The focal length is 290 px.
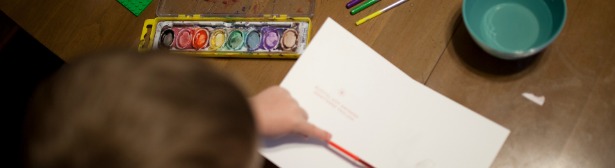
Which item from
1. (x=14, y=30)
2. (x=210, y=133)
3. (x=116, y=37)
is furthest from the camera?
(x=14, y=30)

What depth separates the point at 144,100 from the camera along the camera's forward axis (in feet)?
0.81

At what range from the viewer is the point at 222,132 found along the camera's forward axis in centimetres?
26

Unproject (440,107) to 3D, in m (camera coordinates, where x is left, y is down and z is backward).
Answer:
(-0.21, 0.04, -0.47)

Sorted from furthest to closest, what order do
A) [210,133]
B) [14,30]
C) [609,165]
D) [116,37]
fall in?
[14,30] > [116,37] > [609,165] > [210,133]

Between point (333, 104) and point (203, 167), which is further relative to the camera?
point (333, 104)

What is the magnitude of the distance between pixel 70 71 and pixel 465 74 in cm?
53

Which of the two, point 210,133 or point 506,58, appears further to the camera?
point 506,58

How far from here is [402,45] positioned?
0.51 m

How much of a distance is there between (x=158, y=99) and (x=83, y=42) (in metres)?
0.51

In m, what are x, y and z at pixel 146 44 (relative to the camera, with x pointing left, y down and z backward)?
(0.32, -0.08, -0.58)

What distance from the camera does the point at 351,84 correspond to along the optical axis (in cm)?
49

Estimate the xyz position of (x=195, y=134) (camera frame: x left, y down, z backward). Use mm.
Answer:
(97, 43, -251)

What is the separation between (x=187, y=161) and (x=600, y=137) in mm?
577

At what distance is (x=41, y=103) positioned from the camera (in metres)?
0.26

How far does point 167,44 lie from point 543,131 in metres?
0.67

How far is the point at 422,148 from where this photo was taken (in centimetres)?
45

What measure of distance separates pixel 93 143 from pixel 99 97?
4cm

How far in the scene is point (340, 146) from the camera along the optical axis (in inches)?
18.3

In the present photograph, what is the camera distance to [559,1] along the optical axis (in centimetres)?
44

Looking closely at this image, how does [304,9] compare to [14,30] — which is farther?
[14,30]

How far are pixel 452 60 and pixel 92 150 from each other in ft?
1.65

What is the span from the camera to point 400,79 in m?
0.49
